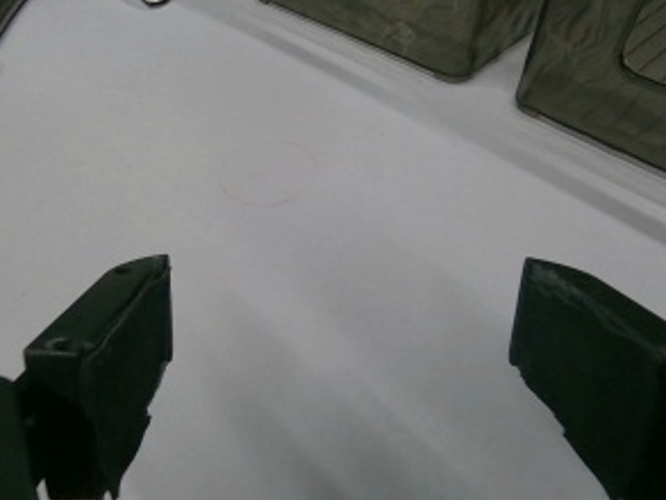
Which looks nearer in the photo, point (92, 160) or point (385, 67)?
point (92, 160)

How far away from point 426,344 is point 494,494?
0.139ft

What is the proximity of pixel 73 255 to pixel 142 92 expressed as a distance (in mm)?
102

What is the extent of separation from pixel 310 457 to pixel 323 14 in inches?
8.77

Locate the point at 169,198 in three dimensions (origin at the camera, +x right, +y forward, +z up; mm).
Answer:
(-65, 190, 20)

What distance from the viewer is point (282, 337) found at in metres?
0.152

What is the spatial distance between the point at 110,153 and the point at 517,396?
0.184m

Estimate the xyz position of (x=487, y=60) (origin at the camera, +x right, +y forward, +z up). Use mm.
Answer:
(71, 235, 88)

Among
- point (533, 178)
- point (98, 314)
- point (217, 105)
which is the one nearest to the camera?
point (98, 314)

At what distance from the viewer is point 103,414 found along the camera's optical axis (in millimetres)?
63

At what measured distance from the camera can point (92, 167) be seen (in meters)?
0.204

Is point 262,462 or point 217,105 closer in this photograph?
point 262,462

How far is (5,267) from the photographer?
17.2 cm

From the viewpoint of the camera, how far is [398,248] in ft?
0.563

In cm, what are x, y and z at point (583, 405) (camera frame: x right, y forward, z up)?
(4.0, 8.2, -2.5)

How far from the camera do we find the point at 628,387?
0.072 metres

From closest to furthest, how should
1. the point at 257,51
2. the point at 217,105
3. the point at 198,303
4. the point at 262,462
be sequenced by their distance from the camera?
the point at 262,462 < the point at 198,303 < the point at 217,105 < the point at 257,51

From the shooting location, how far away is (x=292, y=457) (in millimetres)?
130

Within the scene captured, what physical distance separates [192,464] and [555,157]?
0.168 metres

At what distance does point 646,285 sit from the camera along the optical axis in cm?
16.0

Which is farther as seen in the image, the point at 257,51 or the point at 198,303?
the point at 257,51

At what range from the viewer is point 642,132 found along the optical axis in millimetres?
189
